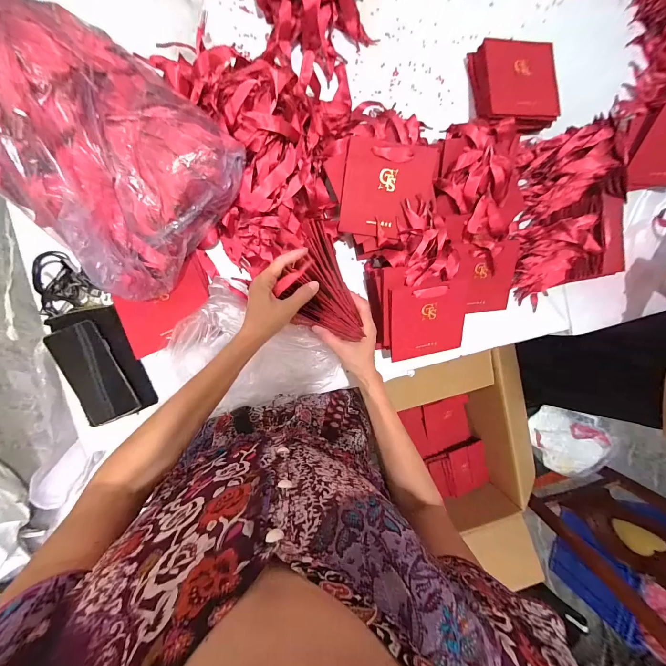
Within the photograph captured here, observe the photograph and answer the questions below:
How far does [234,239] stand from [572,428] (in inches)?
48.85

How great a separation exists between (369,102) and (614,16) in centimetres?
59.3

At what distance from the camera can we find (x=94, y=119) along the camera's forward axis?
0.347 meters

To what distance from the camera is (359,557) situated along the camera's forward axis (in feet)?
0.698

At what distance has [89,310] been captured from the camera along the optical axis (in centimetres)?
48.1

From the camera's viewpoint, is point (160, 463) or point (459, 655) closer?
point (459, 655)

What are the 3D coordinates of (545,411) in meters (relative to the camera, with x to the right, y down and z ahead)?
(0.732, 0.270, 1.012)

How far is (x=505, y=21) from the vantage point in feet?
1.887

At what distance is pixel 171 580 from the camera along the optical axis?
0.181 m

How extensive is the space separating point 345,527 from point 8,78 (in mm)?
536

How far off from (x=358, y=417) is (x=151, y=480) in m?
0.352

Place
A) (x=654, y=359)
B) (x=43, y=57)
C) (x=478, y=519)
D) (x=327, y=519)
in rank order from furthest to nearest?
(x=478, y=519), (x=654, y=359), (x=43, y=57), (x=327, y=519)

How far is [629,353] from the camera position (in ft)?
2.229

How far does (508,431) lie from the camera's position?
86.3 cm

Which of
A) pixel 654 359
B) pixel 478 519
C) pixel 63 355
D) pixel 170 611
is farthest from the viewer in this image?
pixel 478 519

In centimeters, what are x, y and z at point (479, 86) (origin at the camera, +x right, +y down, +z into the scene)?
(27.0, -45.6, 54.2)

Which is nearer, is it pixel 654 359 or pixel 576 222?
pixel 576 222

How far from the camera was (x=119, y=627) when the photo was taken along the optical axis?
0.160m

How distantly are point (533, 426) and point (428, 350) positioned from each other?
0.748 metres

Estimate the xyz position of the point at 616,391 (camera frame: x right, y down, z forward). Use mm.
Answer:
(684, 141, 709)

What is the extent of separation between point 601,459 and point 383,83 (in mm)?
1323

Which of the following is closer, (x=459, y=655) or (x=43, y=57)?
(x=459, y=655)

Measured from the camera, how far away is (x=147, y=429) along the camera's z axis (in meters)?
0.338
